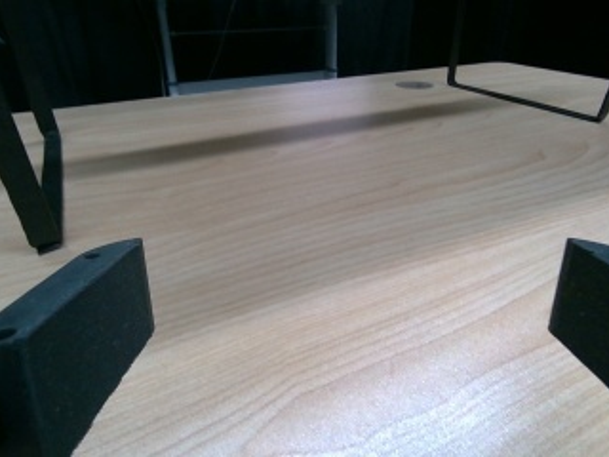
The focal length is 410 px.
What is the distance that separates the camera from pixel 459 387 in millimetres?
167

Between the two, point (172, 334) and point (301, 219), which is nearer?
point (172, 334)

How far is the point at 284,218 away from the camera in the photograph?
287 mm

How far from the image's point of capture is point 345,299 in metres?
0.21

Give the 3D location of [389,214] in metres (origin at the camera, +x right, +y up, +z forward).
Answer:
(0.060, 0.010, 0.292)

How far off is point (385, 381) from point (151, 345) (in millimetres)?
105

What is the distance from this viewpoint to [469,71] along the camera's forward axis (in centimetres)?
73.5

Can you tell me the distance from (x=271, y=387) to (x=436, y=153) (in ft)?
0.98

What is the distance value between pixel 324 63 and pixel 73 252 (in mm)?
1986

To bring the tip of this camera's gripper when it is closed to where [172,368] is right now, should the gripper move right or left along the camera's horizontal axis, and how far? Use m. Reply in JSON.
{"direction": "left", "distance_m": 0.067}

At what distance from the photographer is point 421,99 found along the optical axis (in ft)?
1.83

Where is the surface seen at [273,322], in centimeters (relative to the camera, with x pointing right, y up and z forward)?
(-1.5, -4.5, 19.9)

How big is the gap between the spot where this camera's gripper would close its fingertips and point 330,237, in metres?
0.15

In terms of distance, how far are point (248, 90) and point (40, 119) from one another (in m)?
0.27

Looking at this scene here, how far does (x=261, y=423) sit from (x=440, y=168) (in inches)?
10.89

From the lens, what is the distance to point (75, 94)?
1767 millimetres

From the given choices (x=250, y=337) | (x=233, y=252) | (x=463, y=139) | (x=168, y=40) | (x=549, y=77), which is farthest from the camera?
(x=168, y=40)

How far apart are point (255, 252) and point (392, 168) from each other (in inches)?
6.56

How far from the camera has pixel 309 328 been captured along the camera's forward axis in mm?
196

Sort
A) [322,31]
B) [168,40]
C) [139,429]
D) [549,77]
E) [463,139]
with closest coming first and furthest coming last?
[139,429] → [463,139] → [549,77] → [168,40] → [322,31]

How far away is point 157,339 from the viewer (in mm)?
190

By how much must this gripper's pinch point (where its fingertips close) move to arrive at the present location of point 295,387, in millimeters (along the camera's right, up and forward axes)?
(-14, -57, 54)

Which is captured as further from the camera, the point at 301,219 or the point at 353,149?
the point at 353,149

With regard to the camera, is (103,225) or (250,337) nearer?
(250,337)

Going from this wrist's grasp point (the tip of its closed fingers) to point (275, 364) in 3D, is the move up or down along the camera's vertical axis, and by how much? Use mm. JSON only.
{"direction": "down", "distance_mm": 51}

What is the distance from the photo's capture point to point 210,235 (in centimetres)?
26.8

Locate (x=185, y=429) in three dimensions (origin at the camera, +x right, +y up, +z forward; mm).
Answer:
(-44, -74, 152)
